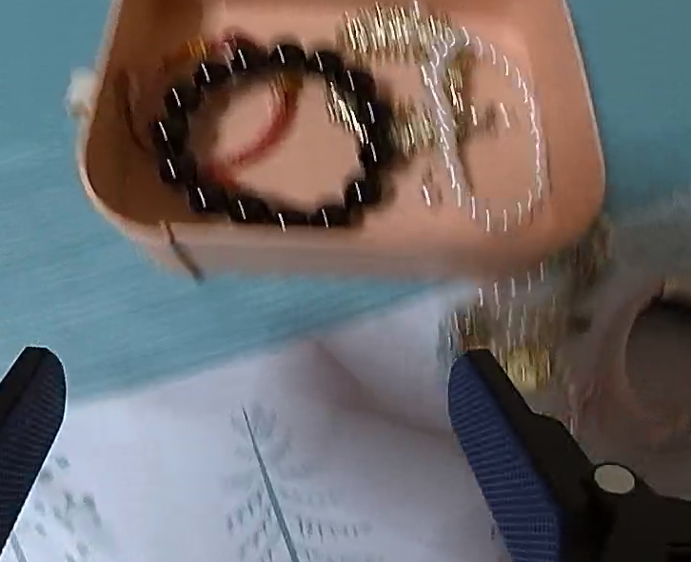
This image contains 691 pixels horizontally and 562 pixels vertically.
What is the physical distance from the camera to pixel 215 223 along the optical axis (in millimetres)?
212

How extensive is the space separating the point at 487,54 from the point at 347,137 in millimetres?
79

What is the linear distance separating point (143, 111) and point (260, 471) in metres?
0.141

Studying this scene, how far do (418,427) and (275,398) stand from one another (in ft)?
0.171

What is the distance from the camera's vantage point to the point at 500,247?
17.6 cm

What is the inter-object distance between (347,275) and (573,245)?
0.093 meters

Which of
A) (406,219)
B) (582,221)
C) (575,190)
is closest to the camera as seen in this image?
(582,221)

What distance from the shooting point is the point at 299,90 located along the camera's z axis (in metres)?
0.235

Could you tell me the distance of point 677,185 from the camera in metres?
0.237

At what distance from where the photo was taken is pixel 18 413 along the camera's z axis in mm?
86

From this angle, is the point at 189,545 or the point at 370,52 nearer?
the point at 189,545

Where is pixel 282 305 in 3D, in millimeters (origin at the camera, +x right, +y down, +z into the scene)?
(-23, 9, 215)

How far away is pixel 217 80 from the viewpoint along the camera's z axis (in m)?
0.218

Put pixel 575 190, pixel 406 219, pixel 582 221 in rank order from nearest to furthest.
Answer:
pixel 582 221 → pixel 575 190 → pixel 406 219

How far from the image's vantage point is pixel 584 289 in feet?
0.726

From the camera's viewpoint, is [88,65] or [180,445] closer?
[180,445]

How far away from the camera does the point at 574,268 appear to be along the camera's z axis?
0.222 m

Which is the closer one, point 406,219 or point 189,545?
point 189,545

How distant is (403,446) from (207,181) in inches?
4.76

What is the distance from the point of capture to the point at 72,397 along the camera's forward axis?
0.201m

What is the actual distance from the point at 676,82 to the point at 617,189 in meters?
0.080

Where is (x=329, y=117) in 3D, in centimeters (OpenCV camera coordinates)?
(-0.6, -6.6, 23.2)

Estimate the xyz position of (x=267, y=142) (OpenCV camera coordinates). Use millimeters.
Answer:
(-30, -55, 227)
